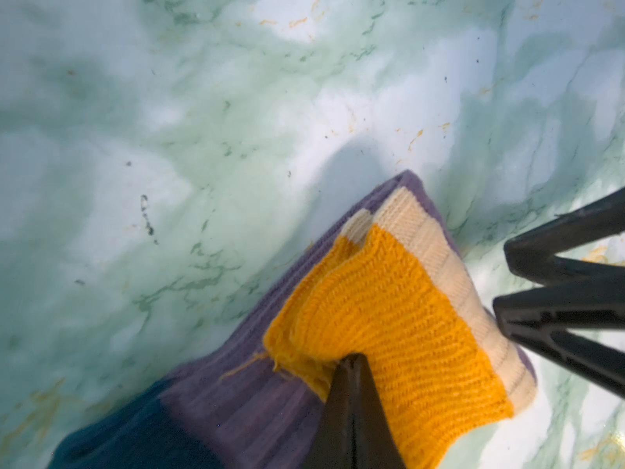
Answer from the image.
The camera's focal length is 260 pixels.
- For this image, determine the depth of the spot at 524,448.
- 12.4 cm.
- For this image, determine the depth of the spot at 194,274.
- 9.6 cm.
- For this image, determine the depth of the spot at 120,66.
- 8.6 cm.
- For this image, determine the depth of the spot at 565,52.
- 10.4 cm.
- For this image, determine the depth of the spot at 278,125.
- 9.3 cm.
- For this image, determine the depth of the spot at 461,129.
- 10.1 cm.
